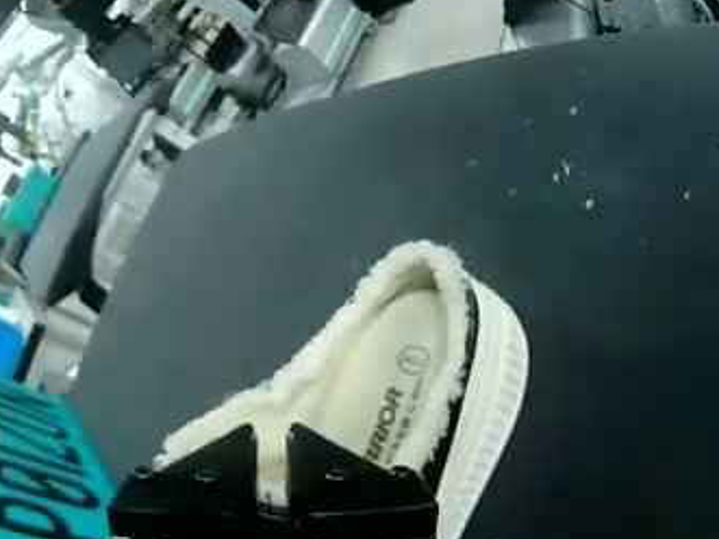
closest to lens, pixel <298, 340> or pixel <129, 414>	pixel <298, 340>
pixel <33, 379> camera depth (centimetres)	100.0
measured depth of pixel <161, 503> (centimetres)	6.9
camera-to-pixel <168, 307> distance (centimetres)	42.1
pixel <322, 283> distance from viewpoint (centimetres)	29.1
